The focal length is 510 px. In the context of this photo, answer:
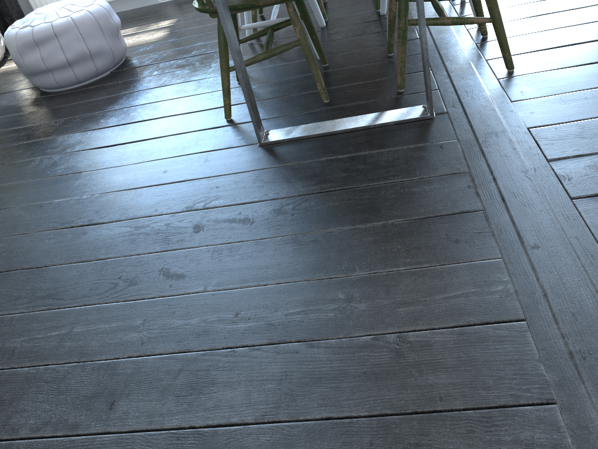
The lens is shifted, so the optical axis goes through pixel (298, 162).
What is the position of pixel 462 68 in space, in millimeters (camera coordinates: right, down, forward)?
(628, -364, 1971)

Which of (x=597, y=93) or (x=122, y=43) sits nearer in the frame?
(x=597, y=93)

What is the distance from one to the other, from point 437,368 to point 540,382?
179 mm

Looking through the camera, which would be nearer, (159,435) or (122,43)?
(159,435)

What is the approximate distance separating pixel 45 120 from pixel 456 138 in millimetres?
1955

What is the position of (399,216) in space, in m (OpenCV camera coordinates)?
(0.27, 0.14, 1.36)

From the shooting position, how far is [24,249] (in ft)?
5.29

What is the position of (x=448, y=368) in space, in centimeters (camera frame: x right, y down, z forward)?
(28, 39, 97)

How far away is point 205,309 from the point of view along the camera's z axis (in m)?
1.24

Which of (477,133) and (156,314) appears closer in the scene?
(156,314)

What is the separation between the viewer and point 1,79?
3259 mm

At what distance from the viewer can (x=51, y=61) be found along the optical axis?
2.68 meters

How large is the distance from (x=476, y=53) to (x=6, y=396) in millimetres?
1899

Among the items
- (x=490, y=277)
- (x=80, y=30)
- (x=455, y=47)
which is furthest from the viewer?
(x=80, y=30)

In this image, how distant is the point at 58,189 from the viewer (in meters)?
1.90

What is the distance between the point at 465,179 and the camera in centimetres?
143

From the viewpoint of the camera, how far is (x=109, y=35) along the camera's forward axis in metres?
2.82

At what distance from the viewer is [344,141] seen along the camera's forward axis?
1734 millimetres

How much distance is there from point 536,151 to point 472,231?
1.23ft

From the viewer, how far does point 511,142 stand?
1511 mm

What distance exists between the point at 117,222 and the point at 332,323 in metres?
0.84

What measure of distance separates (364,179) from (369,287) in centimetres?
42

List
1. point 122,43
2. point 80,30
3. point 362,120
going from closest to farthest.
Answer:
point 362,120, point 80,30, point 122,43
